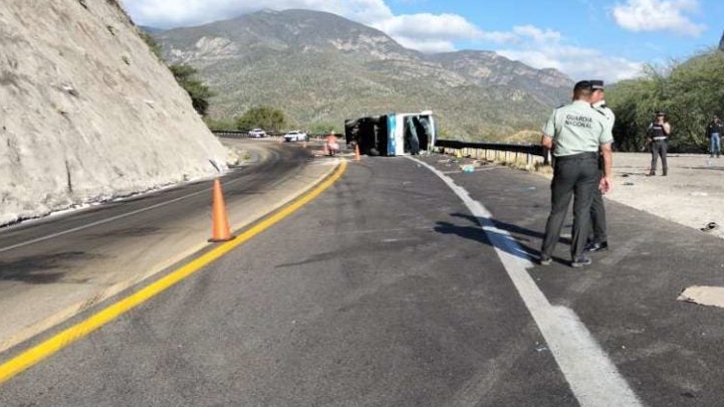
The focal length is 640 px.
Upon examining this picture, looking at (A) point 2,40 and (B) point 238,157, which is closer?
(A) point 2,40

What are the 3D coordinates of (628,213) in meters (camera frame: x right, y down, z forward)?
(4.28, 0.16, 10.18)

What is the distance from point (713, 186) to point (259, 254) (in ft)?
37.8

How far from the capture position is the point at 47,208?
51.8ft

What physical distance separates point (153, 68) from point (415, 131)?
14.5 metres

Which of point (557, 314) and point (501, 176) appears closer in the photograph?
point (557, 314)

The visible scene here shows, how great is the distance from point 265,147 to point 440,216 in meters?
45.4

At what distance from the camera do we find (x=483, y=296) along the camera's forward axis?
537cm

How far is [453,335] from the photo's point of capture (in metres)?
4.37

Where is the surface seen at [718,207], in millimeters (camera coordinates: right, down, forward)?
(5993, 67, 10650)

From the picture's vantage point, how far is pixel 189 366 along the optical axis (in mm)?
3981

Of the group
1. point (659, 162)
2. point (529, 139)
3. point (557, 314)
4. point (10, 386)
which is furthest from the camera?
point (529, 139)

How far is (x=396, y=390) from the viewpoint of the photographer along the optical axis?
351 centimetres

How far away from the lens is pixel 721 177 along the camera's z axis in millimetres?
16827

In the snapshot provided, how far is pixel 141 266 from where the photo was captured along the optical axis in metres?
7.18

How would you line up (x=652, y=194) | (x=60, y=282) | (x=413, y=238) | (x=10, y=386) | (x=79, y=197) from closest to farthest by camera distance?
1. (x=10, y=386)
2. (x=60, y=282)
3. (x=413, y=238)
4. (x=652, y=194)
5. (x=79, y=197)

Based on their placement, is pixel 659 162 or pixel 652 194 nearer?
pixel 652 194

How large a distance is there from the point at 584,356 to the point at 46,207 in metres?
15.1

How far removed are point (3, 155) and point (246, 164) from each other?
721 inches

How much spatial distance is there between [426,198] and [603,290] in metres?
7.84

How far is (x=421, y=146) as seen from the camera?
3682 centimetres

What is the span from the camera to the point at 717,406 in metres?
3.16

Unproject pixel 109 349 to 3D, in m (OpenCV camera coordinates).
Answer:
(-1.72, 1.00, 4.35)
